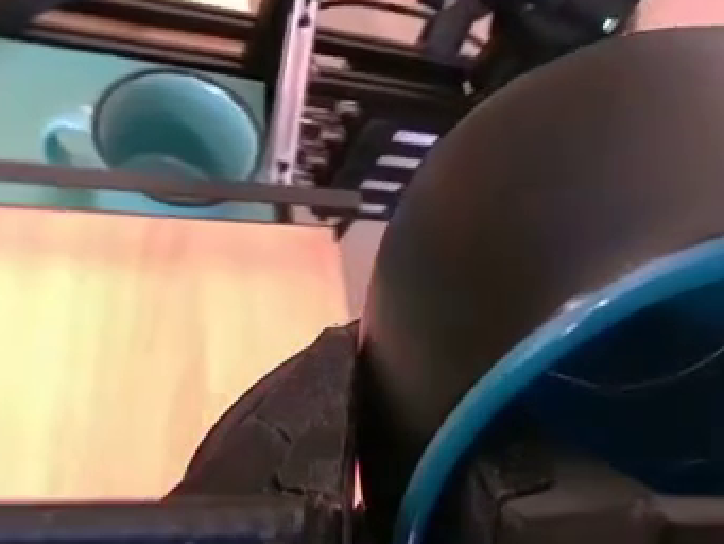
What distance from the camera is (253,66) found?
0.609 meters

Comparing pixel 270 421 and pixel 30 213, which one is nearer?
pixel 270 421

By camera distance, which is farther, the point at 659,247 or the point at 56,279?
the point at 56,279

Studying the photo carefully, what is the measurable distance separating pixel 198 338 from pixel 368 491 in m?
0.243

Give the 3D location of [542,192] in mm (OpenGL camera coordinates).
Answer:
(20, 9, -78)

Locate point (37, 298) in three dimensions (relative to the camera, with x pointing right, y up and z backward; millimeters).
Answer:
(-148, -12, -303)

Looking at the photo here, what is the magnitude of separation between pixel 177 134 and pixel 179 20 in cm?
19.4

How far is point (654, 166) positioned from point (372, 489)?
0.167 feet

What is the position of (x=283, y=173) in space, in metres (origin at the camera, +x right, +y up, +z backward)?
(-0.065, 0.081, -0.555)

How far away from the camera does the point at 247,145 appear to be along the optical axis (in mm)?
474

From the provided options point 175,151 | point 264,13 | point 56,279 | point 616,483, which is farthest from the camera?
point 264,13

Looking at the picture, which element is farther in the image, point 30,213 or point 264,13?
point 264,13

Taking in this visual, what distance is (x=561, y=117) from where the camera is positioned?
0.085m

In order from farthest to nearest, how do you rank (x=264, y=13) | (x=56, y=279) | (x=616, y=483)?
(x=264, y=13), (x=56, y=279), (x=616, y=483)

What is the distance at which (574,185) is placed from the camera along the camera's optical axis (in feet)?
0.250

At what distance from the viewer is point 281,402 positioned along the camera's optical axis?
0.078 meters

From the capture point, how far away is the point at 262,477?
62 millimetres

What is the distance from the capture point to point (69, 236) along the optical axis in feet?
1.063

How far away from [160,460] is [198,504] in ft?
0.876

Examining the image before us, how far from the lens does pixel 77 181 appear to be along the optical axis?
0.323 m

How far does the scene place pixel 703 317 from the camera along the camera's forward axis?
13.8 centimetres

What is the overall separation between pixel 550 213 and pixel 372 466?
0.039 metres

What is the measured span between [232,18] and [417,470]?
621 mm
